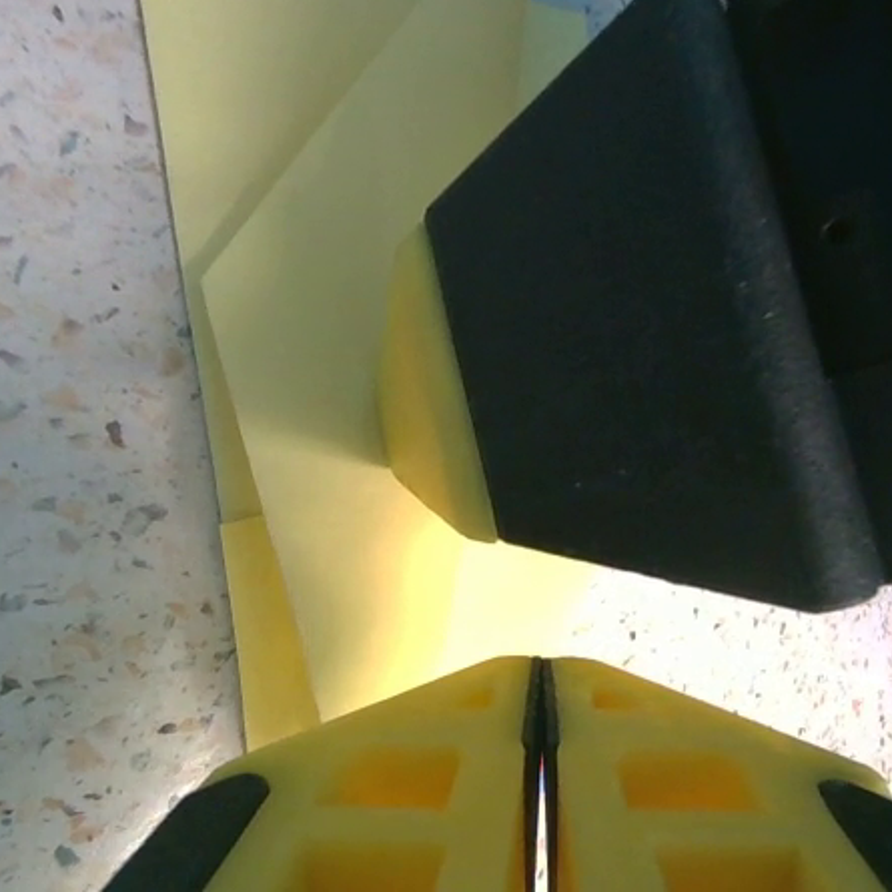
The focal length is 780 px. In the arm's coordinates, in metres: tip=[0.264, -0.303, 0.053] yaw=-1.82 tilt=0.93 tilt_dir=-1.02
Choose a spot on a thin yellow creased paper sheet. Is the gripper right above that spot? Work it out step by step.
Thin yellow creased paper sheet: pixel (271, 25)
Spot straight below the gripper: (359, 651)
Offset right in the image ≈ -0.022 m
Offset up in the image ≈ 0.099 m
Image right, in the arm's axes = (cos(yaw), sin(yaw)) = (cos(-1.82), sin(-1.82)) = (-0.247, -0.969)
Image up, in the arm's axes = (-sin(yaw), cos(yaw)) = (0.969, -0.247)
Move = offset right × image right + offset up × image up = -0.022 × (-0.247, -0.969) + 0.099 × (0.969, -0.247) = (0.101, -0.003) m
Goal = tip + move = (0.264, -0.303) + (0.101, -0.003) = (0.365, -0.306) m
Distance to move = √(0.101² + (-0.003)²) = 0.101 m
Lined up (within 0.02 m)? 0.101 ≥ 0.02, so no
